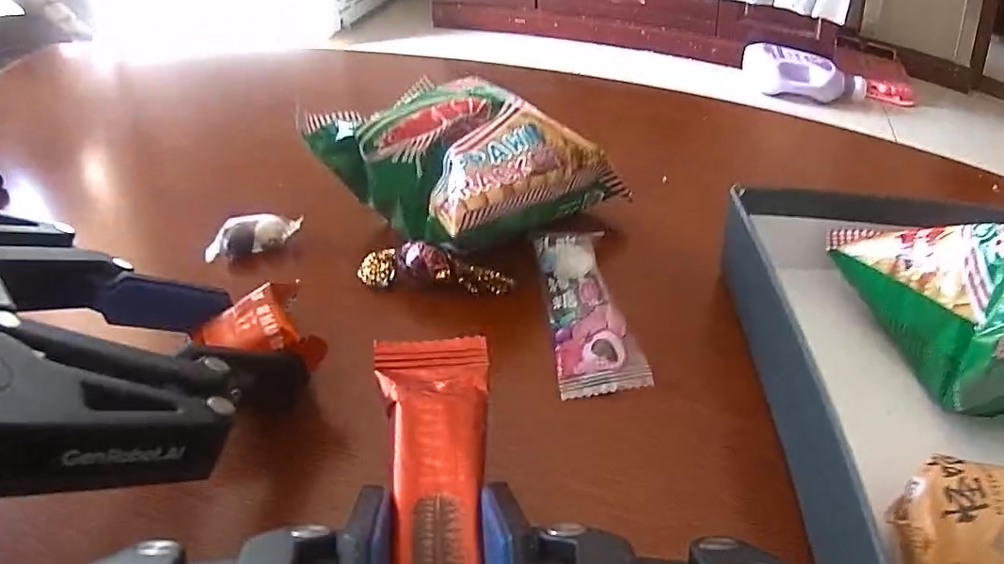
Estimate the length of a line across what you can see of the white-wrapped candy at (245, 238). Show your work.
Real size ≈ 4.5 cm
Edge pixels: (208, 245), (299, 228)
Size in pixels = √((299 - 208)² + (245 - 228)²) = 93 px
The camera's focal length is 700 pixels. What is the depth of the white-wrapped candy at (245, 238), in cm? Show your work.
Distance = focal length × real size / size in pixels = 700 × 4.5 / 93 = 33.9 cm
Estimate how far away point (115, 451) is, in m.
0.141
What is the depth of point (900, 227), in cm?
26.5
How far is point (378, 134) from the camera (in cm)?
29.6
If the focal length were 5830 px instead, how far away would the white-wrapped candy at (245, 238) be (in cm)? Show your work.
Distance = focal length × real size / size in pixels = 5830 × 4.5 / 93 = 282.1 cm
